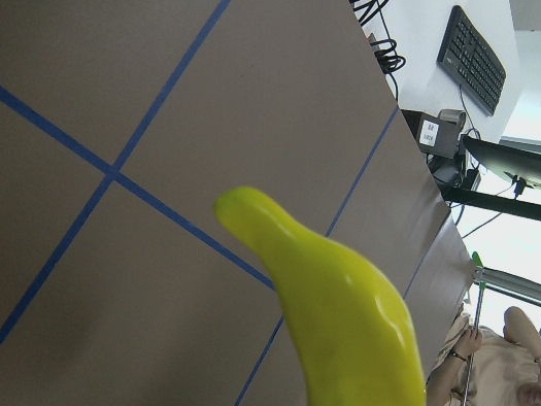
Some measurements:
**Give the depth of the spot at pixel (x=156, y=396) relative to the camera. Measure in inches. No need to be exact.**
24 inches

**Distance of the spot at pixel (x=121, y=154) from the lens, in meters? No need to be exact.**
0.49 meters

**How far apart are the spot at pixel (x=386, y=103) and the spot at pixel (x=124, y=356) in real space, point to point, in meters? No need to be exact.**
0.59 meters

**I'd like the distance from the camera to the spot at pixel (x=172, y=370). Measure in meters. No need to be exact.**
0.62 meters

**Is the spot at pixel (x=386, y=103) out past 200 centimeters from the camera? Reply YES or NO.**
NO

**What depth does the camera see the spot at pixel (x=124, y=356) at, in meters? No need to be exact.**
0.55 meters

